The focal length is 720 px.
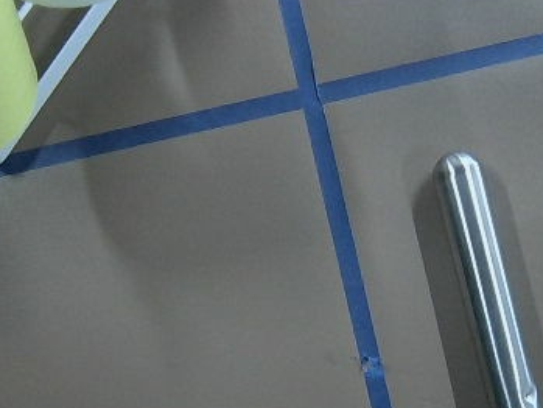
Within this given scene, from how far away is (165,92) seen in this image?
0.364 meters

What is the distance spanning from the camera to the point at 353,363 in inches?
13.65

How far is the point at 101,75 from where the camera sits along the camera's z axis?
14.47 inches

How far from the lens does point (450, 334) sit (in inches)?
13.49

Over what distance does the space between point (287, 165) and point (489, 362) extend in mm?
135

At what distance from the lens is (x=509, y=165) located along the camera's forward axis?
0.345 m

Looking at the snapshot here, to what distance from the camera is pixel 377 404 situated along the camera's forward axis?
344 mm

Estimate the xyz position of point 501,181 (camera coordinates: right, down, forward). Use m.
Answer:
(0.112, -0.011, 0.345)

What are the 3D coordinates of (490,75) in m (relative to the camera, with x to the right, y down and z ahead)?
(0.106, -0.063, 0.348)

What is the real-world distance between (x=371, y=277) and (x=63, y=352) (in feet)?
0.505

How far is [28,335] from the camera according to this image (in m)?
0.364

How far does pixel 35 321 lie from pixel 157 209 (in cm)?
8.1

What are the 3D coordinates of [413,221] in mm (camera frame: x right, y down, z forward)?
(69, 8, 348)

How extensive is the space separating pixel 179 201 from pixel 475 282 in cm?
14.7

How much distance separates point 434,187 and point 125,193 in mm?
150

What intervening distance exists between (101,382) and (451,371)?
0.171 metres

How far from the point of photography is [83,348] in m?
0.361

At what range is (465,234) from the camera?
329mm
